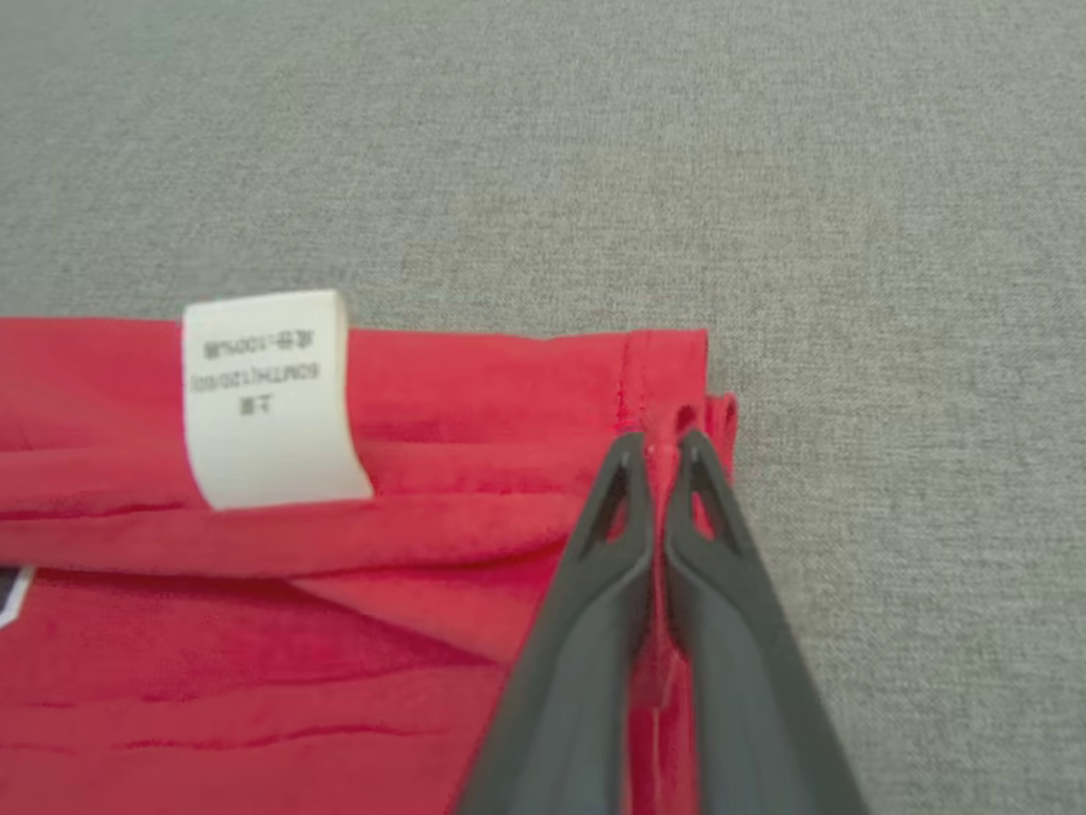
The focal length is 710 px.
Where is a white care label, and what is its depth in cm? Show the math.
Pixel: (267, 402)
Endpoints: (183, 412), (344, 393)
Span in pixels = √((344 − 183)² + (412 − 393)²) = 162 px
Real span ≈ 2.4 cm
Depth = focal length × real span ÷ span in pixels = 710 × 2.4 ÷ 162 = 10.5 cm
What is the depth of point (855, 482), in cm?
14.4
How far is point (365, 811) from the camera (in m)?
0.114
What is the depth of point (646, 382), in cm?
14.6
